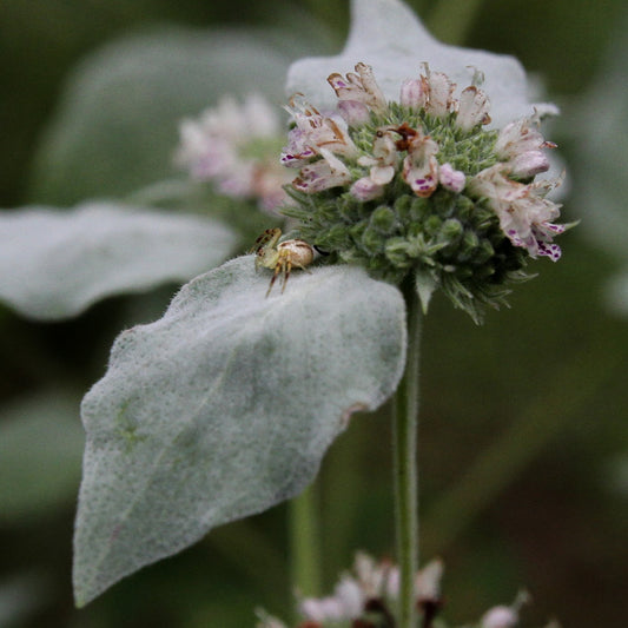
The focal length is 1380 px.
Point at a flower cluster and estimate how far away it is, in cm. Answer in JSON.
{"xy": [421, 184], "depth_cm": 9.5}
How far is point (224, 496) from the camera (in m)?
0.087
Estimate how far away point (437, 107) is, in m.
0.102
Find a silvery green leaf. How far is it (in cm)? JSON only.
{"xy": [225, 409], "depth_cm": 9.0}
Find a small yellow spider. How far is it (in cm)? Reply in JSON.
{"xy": [282, 255], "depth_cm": 9.7}
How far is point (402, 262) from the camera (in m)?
0.095
